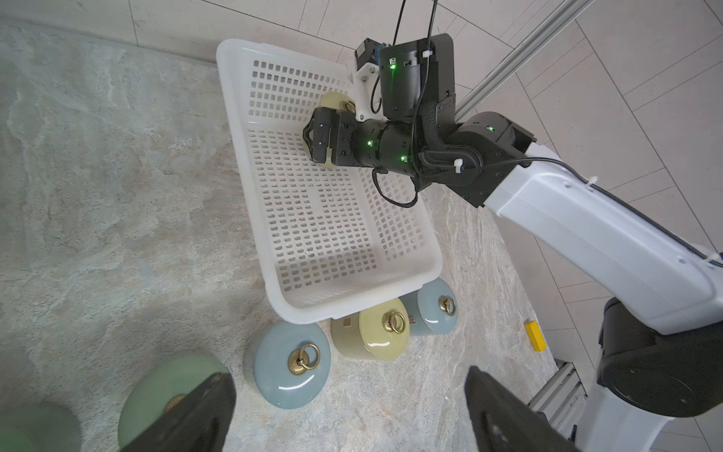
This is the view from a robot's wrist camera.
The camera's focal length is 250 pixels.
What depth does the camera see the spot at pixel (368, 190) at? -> 18.4in
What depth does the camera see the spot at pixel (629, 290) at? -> 8.3in
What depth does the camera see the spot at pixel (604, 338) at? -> 10.6in
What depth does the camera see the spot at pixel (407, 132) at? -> 11.0in
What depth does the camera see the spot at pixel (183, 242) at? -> 12.2in
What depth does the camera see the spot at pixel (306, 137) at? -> 15.7in
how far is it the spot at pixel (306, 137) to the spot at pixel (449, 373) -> 17.7in
